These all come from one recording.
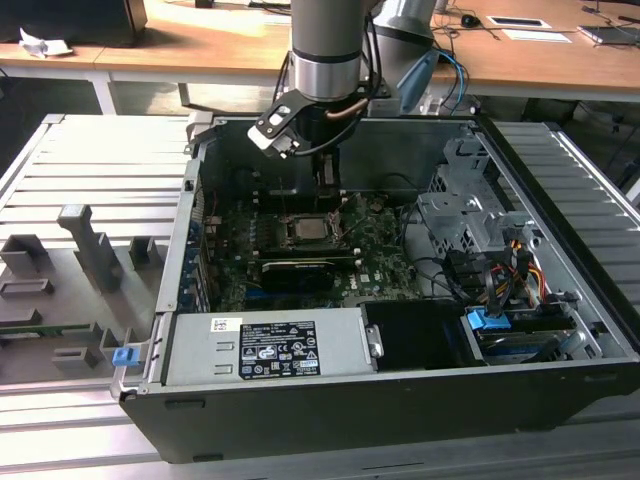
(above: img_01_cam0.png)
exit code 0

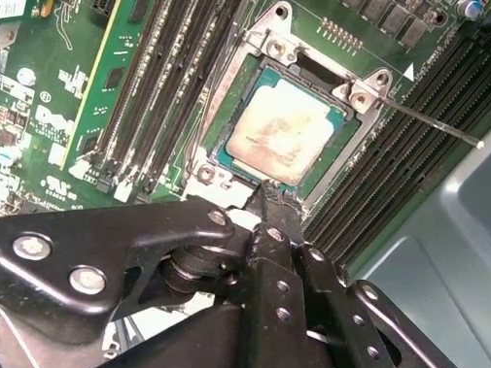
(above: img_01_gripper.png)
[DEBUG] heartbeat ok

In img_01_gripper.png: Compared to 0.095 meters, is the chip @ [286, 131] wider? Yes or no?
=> no
